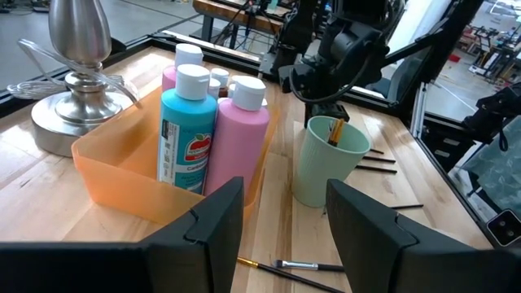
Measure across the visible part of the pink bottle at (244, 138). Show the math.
Real size ≈ 4.7 cm
Opposite edges: (214, 133), (264, 142)
Apparent size = √((264 − 214)² + (142 − 133)²) = 51 px
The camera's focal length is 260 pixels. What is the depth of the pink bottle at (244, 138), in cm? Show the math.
Depth = focal length × real size / apparent size = 260 × 4.7 / 51 = 24.0 cm
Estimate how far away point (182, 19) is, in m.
3.817
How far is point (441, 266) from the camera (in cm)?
4.7
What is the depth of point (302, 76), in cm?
43.4
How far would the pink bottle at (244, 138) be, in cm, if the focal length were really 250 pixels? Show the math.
Depth = focal length × real size / apparent size = 250 × 4.7 / 51 = 23.0 cm
